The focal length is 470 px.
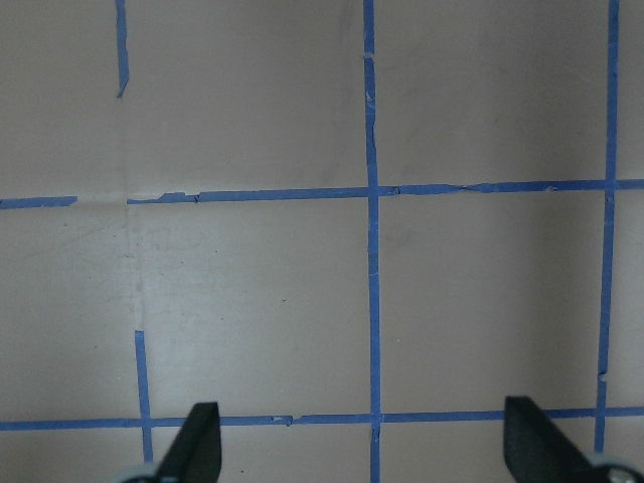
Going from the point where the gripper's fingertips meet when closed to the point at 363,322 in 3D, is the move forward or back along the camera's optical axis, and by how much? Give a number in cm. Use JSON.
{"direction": "forward", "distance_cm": 32.9}

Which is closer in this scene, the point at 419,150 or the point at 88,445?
the point at 419,150

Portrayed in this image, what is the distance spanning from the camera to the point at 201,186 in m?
0.476

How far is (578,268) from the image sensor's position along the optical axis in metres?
0.480

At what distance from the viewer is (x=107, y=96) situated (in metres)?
0.468

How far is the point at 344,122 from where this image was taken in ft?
1.535

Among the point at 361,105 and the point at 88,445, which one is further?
the point at 88,445

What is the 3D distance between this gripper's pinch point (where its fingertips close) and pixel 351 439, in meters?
0.376

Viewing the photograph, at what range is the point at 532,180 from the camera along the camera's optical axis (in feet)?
1.546

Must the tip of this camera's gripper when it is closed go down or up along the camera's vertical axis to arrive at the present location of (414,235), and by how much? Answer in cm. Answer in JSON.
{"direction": "up", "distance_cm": 6.3}

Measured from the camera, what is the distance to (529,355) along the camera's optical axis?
1.608 feet

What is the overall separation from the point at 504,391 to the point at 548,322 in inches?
3.41

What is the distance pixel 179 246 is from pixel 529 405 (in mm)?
407

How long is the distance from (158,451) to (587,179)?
53.2 cm

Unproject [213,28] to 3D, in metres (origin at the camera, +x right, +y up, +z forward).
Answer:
(-0.108, 0.210, 0.460)

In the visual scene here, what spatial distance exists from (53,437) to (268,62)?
1.507 feet

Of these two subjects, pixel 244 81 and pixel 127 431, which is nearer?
pixel 244 81

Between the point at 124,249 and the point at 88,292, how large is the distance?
6.1 cm

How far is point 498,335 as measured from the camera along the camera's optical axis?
0.488 meters

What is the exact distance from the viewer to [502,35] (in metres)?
0.457

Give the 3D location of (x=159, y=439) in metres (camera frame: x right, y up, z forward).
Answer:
(-0.178, -0.214, 0.505)

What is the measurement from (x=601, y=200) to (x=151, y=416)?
52.0 cm

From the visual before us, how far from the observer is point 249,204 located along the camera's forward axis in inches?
18.81

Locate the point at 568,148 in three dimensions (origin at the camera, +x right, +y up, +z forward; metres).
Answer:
(0.244, 0.093, 0.467)

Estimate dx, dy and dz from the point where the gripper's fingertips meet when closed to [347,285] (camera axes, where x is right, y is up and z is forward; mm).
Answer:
(13, 12, 325)
